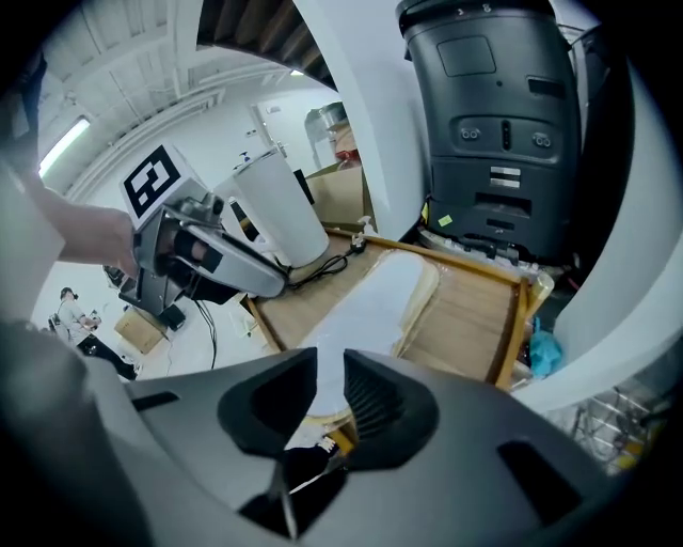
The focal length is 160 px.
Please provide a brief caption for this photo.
Fisheye gripper view of a workshop tabletop
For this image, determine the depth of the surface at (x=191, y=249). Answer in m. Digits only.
0.111
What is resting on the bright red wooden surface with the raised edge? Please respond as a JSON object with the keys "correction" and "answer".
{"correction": "The wooden surface with the raised edge is brown, not bright red.", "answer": "A long, pale, padded board with a rounded end is resting on it."}
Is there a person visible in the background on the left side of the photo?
Yes, a person is visible in the background on the left.
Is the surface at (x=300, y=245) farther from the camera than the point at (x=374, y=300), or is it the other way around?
surface at (x=300, y=245)
